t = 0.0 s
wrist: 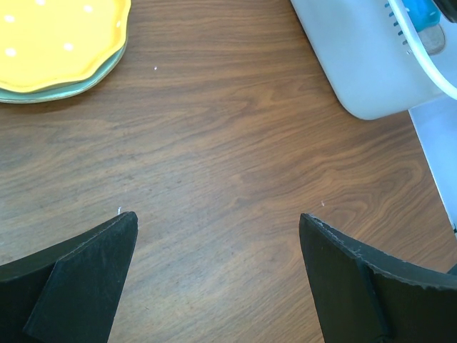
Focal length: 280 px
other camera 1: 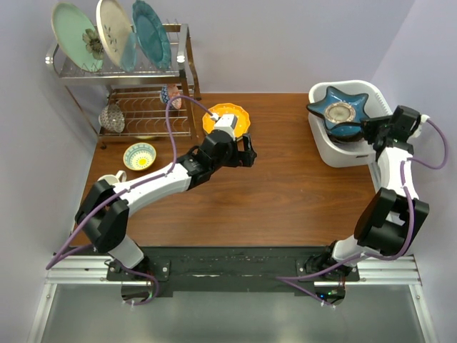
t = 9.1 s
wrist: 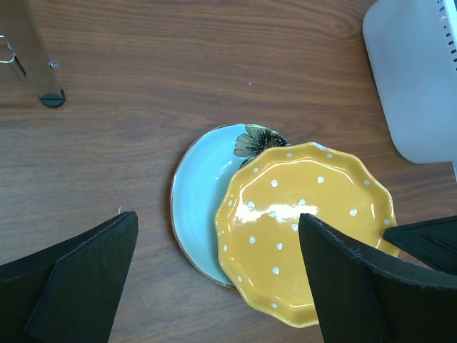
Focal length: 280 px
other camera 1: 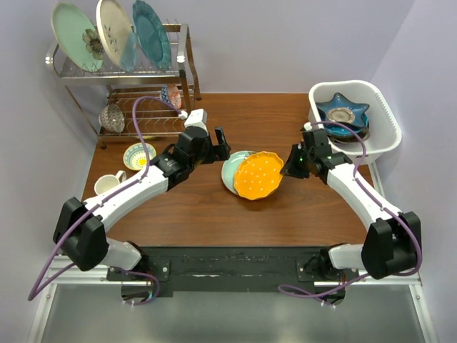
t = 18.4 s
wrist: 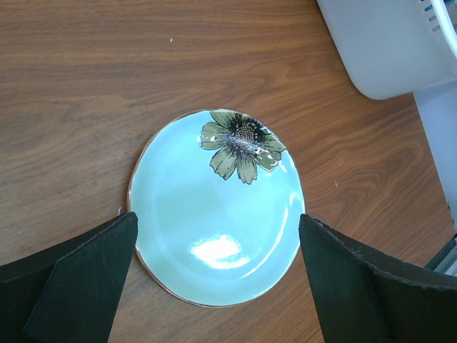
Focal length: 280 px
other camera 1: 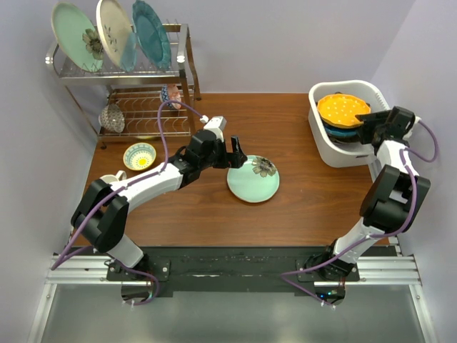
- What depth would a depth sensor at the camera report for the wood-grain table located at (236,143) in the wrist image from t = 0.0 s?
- 35.0 centimetres.
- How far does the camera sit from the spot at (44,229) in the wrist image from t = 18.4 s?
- 22.2 centimetres.
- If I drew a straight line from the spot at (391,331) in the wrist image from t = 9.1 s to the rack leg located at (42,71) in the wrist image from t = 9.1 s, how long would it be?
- 28.5 centimetres.
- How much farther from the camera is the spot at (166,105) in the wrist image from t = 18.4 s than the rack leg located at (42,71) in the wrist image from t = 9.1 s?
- 5.4 centimetres.
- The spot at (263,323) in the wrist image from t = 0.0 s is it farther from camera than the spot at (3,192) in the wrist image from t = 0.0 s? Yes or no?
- Yes.
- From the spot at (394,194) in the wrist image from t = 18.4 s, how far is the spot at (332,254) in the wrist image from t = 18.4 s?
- 42.5 centimetres.
